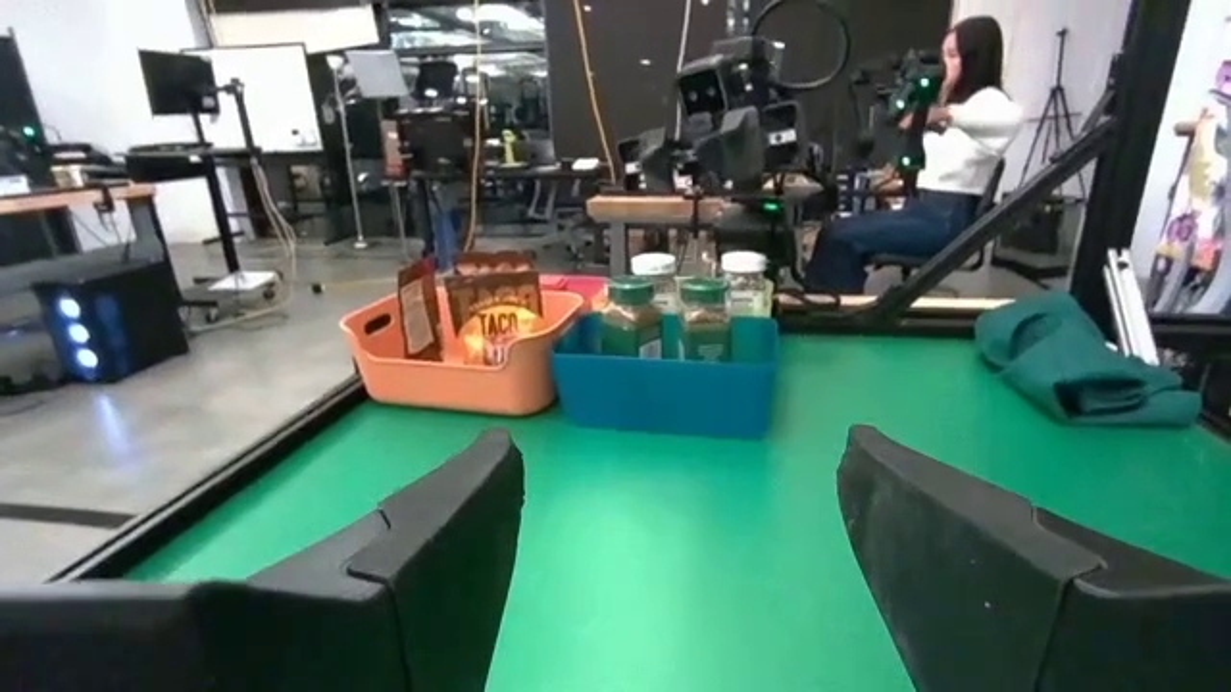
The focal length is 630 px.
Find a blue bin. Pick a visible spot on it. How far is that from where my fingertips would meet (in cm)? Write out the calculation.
Where the fingertips would meet: pixel (679, 461), depth ≈ 11.0 cm
Blue bin: pixel (681, 396), depth ≈ 51.6 cm
Forward = object depth - fingertip depth = 51.6 - 11.0 = 40.6 cm
Right of the fingertips ≈ 4.0 cm
Down from the fingertips ≈ 1.8 cm
Distance = √(forward² + right² + down²) = √(40.6² + 4.0² + 1.8²) = 40.8 cm
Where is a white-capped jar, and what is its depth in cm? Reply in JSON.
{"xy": [745, 262], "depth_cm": 67.2}
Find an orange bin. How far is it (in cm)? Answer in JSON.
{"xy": [506, 391], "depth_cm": 56.0}
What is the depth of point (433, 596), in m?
0.067
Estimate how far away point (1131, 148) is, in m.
0.656
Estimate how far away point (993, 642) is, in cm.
6.7
